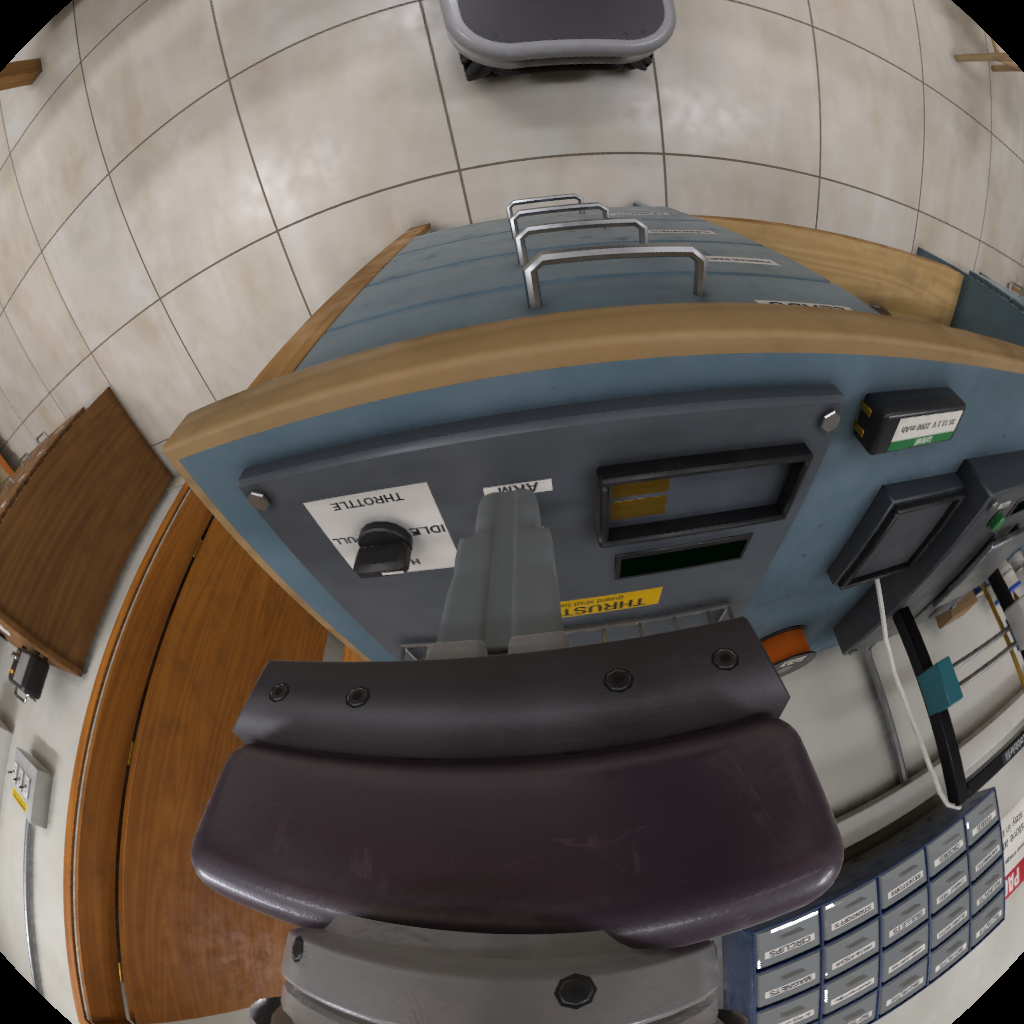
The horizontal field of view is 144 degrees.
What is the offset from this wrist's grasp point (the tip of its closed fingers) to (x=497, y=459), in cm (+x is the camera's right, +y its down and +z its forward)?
(-0.7, -2.9, 3.4)

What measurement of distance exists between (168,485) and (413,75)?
1.68 m

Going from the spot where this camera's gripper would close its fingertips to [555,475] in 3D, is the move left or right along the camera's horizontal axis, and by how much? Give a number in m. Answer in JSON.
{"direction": "right", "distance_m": 0.021}

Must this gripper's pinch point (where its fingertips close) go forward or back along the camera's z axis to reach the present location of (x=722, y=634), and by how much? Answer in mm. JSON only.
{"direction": "back", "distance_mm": 93}

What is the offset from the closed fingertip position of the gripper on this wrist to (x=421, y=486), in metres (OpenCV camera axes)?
(-0.045, -0.017, 0.044)

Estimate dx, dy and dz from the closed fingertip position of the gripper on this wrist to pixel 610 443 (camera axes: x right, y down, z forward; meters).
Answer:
(0.045, -0.036, 0.029)

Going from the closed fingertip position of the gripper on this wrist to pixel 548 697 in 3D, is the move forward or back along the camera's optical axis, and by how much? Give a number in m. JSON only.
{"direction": "back", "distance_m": 0.097}

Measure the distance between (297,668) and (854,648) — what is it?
0.64 m

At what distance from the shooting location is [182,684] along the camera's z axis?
0.96 metres

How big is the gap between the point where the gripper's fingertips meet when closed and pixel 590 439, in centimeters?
5.8

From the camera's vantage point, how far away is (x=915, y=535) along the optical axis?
25.6 centimetres

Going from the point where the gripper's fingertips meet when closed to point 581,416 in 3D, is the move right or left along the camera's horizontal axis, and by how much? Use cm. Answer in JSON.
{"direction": "right", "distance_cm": 3.0}

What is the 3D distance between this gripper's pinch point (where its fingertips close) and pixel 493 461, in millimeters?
45

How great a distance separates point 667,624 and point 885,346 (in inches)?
11.00

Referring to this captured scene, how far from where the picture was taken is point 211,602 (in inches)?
47.15

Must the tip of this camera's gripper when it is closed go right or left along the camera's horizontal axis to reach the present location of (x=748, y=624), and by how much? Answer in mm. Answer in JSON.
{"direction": "right", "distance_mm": 41}

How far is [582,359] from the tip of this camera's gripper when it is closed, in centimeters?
7.8

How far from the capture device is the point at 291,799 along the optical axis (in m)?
0.04

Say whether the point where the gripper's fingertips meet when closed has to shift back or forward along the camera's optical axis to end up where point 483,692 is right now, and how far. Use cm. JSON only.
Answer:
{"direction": "back", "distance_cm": 9.4}

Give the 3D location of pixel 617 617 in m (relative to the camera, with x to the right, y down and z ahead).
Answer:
(0.086, 0.086, 0.316)
